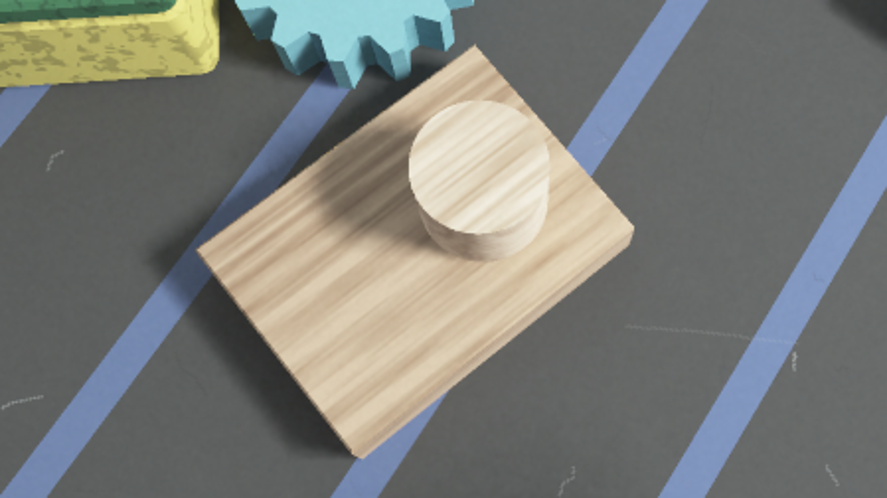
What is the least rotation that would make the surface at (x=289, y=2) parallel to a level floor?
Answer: Roughly 0°.
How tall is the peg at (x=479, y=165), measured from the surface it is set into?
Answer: Roughly 1.9 cm.
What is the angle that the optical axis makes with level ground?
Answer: Roughly 74°.
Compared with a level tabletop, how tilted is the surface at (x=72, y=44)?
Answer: Roughly 90°.
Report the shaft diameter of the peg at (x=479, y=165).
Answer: Roughly 2.4 cm.
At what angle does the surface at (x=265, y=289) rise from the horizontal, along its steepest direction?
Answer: Roughly 0°.
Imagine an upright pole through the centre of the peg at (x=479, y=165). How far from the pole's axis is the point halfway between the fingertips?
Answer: Roughly 7.2 cm.
